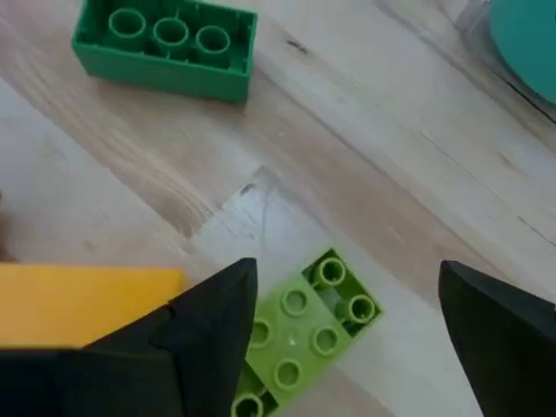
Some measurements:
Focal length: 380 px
Q: How far do I shift left or right to line up with the lime block at (297, 336)?
A: Left: 1.6 cm.
Q: Checking: how far is the lime block at (297, 336) from my camera right now?
A: 12.3 cm.
Q: What vertical correction in the tool frame aligns the tool tip with the lime block at (297, 336)?
A: Down: 2.6 cm.
